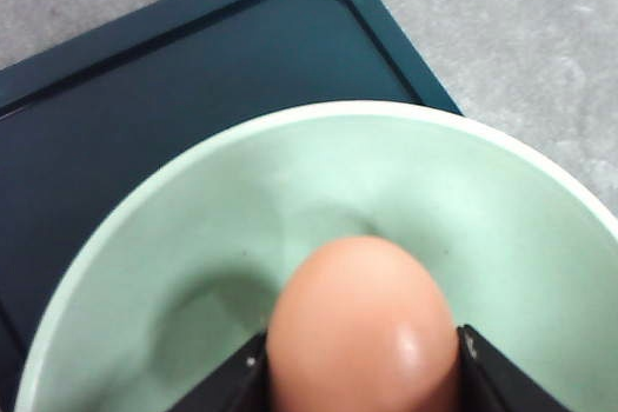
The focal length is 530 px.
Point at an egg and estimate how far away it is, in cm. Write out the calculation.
Position in the image: (363, 341)
Opposite edges: (270, 370), (458, 366)
Size in pixels = sqrt((458 - 270)**2 + (370 - 366)**2) = 188 px
True size ~ 3.7 cm
Distance from the camera = focal length * true size / size in pixels = 530 * 3.7 / 188 = 10.4 cm
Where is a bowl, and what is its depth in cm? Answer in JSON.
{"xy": [183, 271], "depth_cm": 13.4}
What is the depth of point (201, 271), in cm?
14.0
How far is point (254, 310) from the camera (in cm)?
15.8
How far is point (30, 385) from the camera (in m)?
0.10
